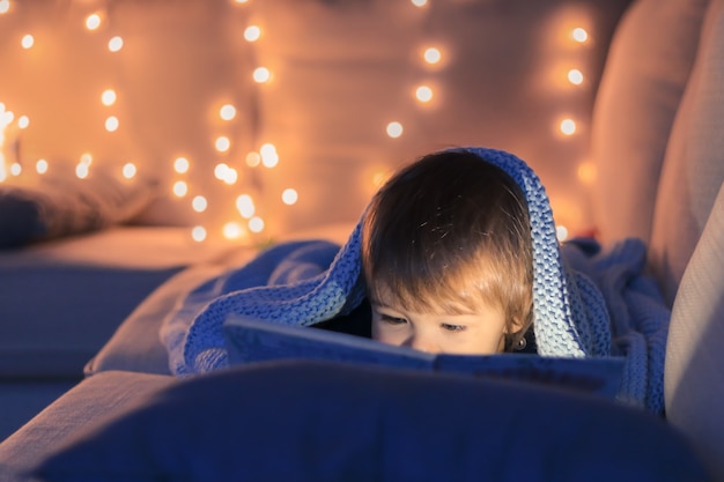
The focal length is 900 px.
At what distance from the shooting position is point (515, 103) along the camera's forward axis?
201 cm

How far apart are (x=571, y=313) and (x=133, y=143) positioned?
144 cm

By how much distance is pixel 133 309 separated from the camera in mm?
1535

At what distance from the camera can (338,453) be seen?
1.62 ft

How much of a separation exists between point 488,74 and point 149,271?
885 millimetres

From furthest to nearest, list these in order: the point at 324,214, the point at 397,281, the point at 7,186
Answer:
the point at 324,214
the point at 7,186
the point at 397,281

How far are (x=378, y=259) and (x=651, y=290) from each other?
472mm

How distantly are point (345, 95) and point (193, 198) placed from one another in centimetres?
46

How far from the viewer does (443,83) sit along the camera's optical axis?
2.03m

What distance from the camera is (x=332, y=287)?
3.69 ft

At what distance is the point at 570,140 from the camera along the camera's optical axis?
2.00 metres

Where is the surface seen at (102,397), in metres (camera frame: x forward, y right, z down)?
(0.90, -0.26, 0.16)

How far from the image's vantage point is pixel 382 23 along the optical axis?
2072 millimetres

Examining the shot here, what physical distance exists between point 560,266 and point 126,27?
5.02 feet

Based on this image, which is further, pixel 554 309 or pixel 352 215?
pixel 352 215

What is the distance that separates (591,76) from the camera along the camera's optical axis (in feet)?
6.70

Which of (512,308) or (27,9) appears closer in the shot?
(512,308)

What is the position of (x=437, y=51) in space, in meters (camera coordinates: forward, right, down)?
(2.04, 0.17, -0.43)

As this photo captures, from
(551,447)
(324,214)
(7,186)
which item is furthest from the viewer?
(324,214)

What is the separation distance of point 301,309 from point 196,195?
1155 millimetres

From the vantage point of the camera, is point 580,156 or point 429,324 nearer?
point 429,324

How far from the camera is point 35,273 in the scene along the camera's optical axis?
1582 mm

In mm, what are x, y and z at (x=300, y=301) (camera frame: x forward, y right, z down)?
(1118, -77, 75)
